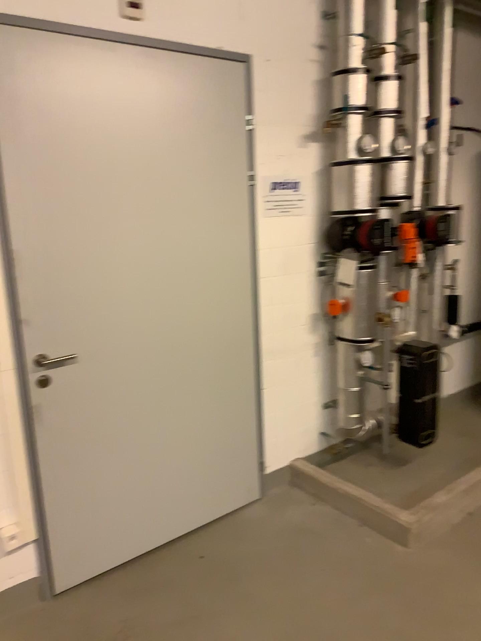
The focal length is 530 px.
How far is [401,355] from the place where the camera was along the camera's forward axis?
3.03 meters

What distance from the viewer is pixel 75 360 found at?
2148 millimetres

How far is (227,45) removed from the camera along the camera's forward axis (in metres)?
2.42

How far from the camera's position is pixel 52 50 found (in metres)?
1.94

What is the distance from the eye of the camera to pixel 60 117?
1981mm

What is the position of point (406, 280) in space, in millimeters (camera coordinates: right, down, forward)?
(1048, -208, 3363)

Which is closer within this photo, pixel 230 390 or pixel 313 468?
pixel 230 390

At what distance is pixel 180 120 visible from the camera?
2.31 m

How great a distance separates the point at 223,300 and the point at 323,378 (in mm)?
910

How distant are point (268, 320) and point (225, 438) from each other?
643 millimetres

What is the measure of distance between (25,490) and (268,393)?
4.23 feet

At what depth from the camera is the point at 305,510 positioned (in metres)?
2.76

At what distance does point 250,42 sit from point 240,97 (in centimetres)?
26

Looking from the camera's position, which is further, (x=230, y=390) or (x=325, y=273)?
(x=325, y=273)

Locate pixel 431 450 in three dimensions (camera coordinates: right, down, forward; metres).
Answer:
(1.22, 0.88, 3.40)

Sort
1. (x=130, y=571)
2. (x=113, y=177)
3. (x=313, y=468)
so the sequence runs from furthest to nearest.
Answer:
(x=313, y=468), (x=130, y=571), (x=113, y=177)

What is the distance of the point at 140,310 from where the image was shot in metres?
2.31

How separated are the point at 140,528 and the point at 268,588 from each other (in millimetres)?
643

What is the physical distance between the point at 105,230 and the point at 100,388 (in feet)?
2.15

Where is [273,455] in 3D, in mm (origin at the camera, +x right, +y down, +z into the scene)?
(187, 792, 2971)

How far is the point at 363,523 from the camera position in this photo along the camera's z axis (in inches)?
103

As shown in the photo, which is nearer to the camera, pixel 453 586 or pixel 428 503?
pixel 453 586

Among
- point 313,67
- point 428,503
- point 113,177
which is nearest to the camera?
point 113,177
